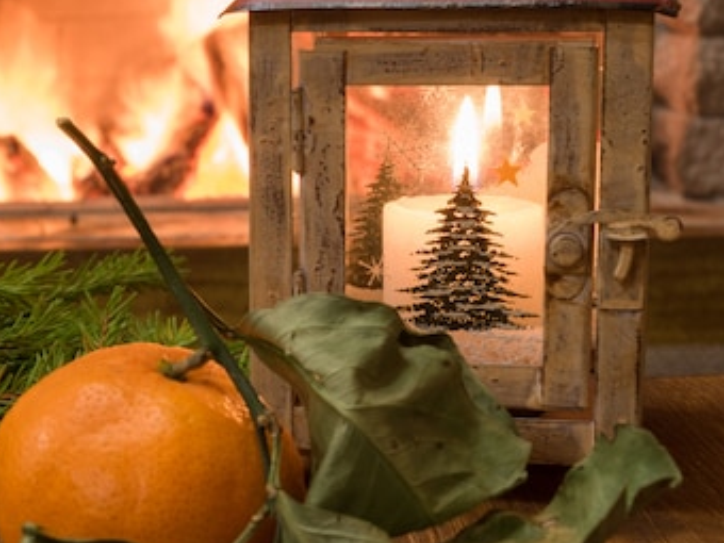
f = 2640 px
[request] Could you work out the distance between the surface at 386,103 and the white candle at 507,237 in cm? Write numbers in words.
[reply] Five centimetres
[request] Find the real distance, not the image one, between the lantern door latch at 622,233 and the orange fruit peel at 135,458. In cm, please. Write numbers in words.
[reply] Eighteen centimetres
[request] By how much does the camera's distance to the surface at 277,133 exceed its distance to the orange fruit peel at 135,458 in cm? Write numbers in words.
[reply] Eleven centimetres
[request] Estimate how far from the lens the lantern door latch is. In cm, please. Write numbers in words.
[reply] Seventy-six centimetres
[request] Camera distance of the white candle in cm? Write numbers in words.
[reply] Seventy-eight centimetres
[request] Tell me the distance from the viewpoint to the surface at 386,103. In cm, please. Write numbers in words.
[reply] Seventy-eight centimetres
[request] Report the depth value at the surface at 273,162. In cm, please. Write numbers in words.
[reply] Seventy-eight centimetres
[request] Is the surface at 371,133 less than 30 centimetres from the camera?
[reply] No
